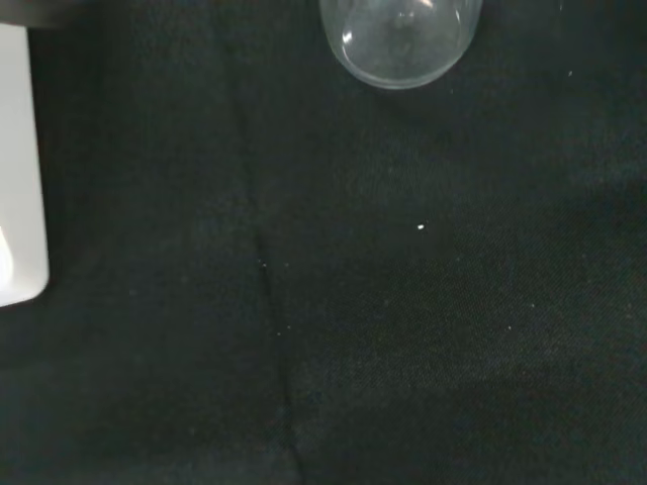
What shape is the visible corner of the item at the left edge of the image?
The visible corner is rounded.
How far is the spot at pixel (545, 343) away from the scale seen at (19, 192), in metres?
0.157 m
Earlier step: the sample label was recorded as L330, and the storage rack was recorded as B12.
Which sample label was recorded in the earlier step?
L330
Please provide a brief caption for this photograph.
Partly visible objects on dark fabric
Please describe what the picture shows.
The picture shows a dark cloth surface with small pale specks and a crease, a clear, rounded transparent object at the top edge, and part of a white object with a rounded corner at the left edge.
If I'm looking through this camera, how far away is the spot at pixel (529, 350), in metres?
0.177 m
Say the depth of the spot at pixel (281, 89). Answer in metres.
0.207 m
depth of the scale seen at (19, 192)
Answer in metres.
0.179 m
